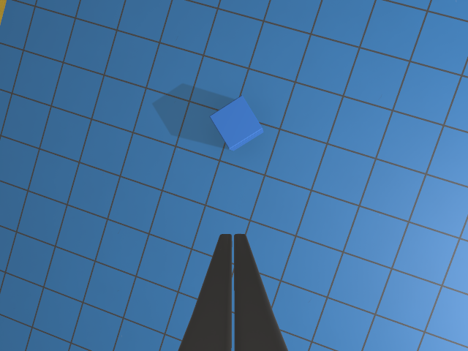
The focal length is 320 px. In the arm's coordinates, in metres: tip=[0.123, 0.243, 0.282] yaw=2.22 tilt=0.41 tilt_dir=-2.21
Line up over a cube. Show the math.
Cube: at (236, 123)
Spot straight below the gripper: (255, 195)
Offset right in the image ≈ -0.019 m
Offset up in the image ≈ 0.080 m
Image right, in the arm's axes = (cos(yaw), sin(yaw)) = (cos(2.22), sin(2.22)) = (-0.605, 0.797)
Image up, in the arm's axes = (-sin(yaw), cos(yaw)) = (-0.797, -0.605)
Move = offset right · image right + offset up · image up = -0.019 · (-0.605, 0.797) + 0.080 · (-0.797, -0.605) = (-0.052, -0.064) m
New position = tip + move = (0.123, 0.243) + (-0.052, -0.064) = (0.071, 0.179) m
Distance to move = √((-0.052)² + (-0.064)²) = 0.082 m
Lined up to begin with (within 0.02 m)? 0.082 ≥ 0.02, so no
